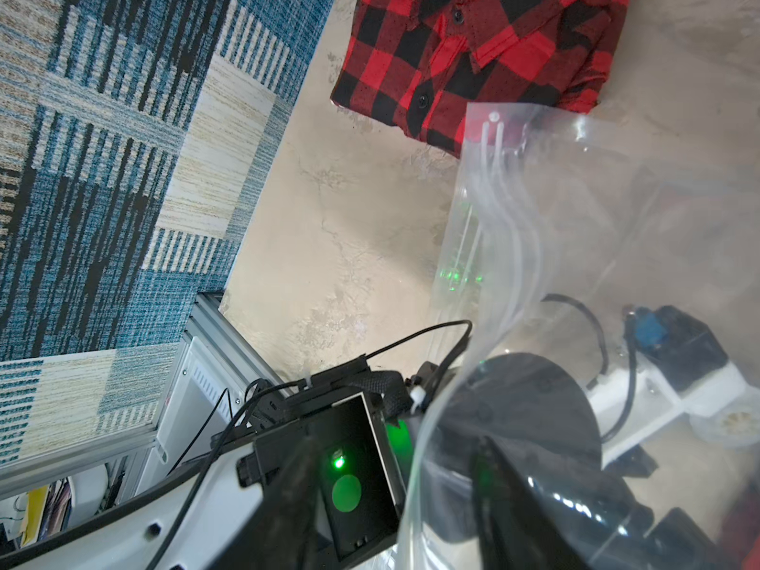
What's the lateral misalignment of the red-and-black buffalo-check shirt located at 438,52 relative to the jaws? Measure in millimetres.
39 millimetres to the right, approximately.
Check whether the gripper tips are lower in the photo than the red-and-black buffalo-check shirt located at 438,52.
Yes.
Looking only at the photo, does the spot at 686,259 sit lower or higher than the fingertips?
The spot at 686,259 is higher in the photo.
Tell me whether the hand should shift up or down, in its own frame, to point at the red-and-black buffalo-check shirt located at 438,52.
It's up in the gripper's frame.
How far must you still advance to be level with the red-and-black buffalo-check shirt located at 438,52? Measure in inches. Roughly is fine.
I'd say 13 inches.
